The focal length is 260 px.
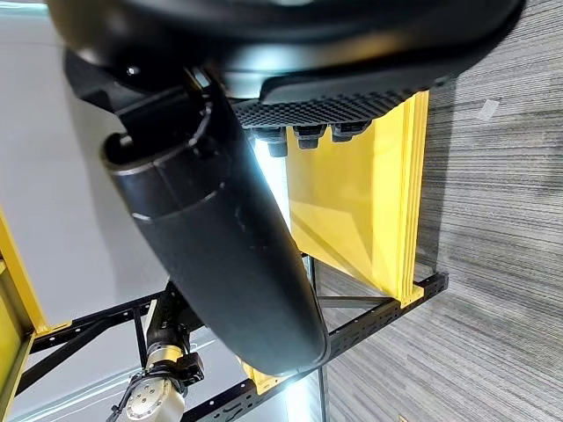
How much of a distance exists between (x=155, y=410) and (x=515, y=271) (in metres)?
0.741

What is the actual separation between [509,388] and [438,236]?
41.0 cm

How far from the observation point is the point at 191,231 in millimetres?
56

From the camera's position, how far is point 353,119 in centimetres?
8.7

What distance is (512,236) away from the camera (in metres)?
0.588

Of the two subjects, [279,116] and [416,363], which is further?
[416,363]

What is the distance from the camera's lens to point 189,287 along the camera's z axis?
0.065 metres

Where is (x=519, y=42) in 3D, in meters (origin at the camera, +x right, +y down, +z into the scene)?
(0.461, -0.345, 0.506)

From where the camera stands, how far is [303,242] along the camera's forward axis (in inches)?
35.45

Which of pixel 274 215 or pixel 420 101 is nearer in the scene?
pixel 274 215

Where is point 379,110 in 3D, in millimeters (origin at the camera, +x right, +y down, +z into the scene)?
(28, -32, 77)

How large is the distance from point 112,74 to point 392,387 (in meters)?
1.234

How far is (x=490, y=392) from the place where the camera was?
694mm

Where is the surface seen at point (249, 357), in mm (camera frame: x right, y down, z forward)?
(-11, 44, 83)

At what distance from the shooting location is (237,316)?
0.233 feet

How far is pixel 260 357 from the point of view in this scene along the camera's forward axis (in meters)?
0.082

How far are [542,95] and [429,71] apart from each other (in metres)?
0.678

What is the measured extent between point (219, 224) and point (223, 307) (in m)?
0.025

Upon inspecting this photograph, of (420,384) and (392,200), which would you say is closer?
(392,200)

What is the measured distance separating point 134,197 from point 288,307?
0.048 m

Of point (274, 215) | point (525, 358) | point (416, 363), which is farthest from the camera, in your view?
point (416, 363)

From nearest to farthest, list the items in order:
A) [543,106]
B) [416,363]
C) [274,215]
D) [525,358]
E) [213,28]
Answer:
[213,28] → [274,215] → [543,106] → [525,358] → [416,363]

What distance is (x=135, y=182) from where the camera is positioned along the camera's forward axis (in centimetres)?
5.0
